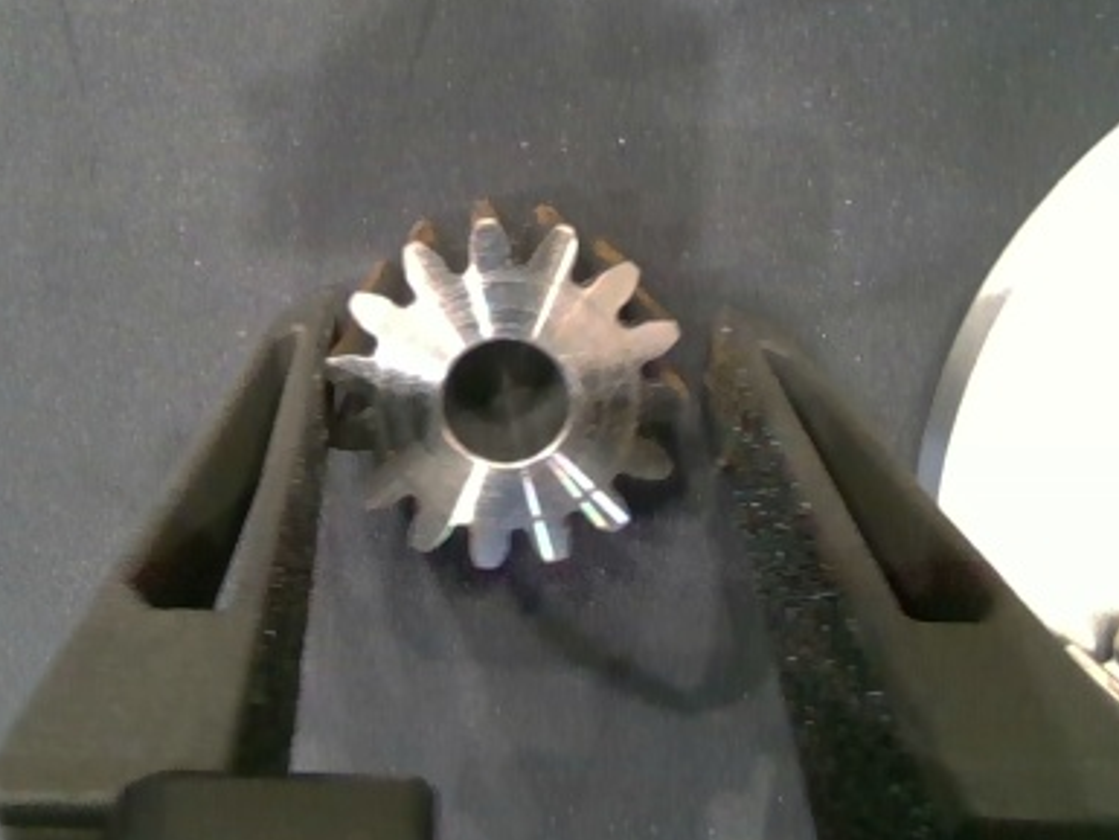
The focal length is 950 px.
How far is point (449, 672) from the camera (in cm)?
14.7
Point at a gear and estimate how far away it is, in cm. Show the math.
Pixel: (498, 373)
Endpoints: (471, 240), (565, 555)
Size in pixels = √((565 − 471)² + (555 − 240)²) = 329 px
Real size ≈ 4.1 cm
Depth = focal length × real size / size in pixels = 950 × 4.1 / 329 = 11.8 cm
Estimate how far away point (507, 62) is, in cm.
12.4
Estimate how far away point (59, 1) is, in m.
0.123
